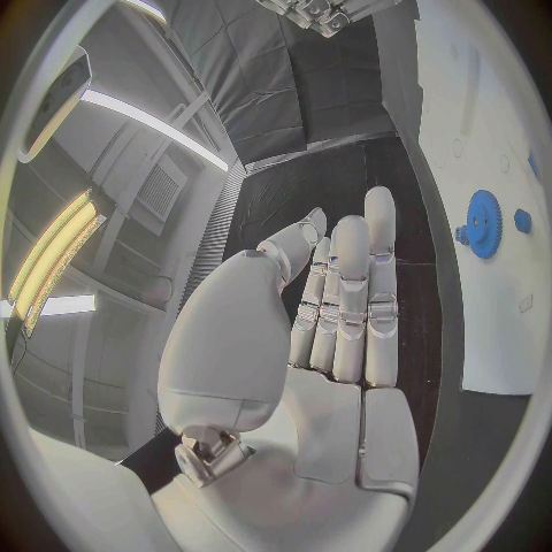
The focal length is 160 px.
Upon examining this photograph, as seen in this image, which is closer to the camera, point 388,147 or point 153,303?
point 388,147

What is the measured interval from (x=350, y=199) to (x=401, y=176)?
417mm

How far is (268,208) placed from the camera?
42.19 inches

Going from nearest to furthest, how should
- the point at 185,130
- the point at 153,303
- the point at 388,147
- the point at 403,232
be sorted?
the point at 403,232 < the point at 388,147 < the point at 153,303 < the point at 185,130

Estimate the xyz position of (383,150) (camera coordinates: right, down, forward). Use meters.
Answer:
(0.771, -0.750, 0.860)

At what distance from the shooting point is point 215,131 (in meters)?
1.885

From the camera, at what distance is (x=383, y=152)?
33.66 inches

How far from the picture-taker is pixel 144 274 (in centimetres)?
117.7

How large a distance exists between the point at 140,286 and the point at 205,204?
3.241 feet

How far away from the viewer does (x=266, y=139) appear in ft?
3.470

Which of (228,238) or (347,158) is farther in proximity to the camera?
(228,238)

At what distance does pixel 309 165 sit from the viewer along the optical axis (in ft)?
3.414

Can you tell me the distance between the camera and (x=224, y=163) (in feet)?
5.411

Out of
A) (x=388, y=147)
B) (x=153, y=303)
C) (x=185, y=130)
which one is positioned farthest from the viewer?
(x=185, y=130)

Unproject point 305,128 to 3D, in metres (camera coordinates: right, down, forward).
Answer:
(0.213, -0.956, 1.036)

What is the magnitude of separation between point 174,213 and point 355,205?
1660 millimetres

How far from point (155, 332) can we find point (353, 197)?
186.7 cm

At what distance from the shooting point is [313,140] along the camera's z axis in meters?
1.097

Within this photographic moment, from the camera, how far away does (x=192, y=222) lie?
4.947 ft

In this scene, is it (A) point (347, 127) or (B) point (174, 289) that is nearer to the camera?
(A) point (347, 127)

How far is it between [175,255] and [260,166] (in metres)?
1.090

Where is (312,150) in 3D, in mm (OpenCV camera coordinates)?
(269, -818, 1090)

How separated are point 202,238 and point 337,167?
4.085ft
